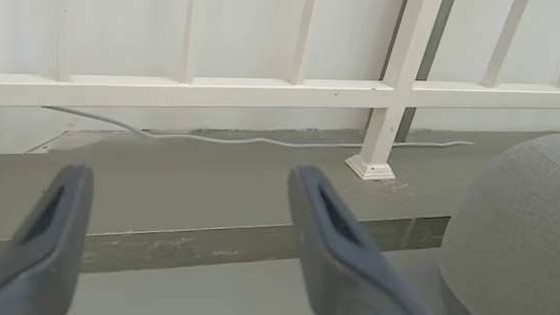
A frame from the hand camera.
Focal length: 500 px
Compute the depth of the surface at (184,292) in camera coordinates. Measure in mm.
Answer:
714 mm.
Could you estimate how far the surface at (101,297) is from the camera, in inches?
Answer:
26.3 in.
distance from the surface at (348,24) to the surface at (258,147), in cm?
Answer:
32.5 cm.
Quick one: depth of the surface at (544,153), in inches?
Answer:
24.5 in.
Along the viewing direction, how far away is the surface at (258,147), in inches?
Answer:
39.3 in.
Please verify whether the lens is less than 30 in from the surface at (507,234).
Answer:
Yes.
